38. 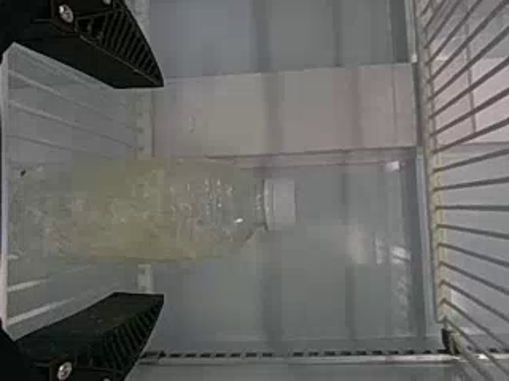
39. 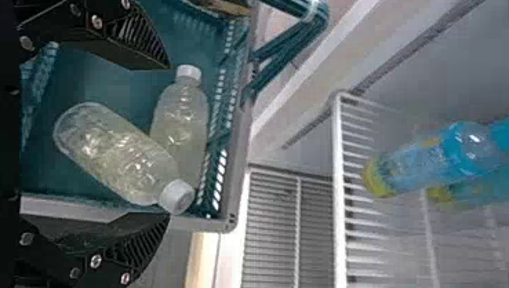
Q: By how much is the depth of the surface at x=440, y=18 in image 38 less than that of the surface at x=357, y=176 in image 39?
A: 170 mm
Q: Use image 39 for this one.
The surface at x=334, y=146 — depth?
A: 453 mm
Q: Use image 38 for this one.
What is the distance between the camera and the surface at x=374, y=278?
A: 339 mm
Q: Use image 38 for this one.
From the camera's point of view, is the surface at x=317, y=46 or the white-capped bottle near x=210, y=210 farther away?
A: The surface at x=317, y=46
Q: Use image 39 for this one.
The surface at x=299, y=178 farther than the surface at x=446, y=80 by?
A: 471 mm
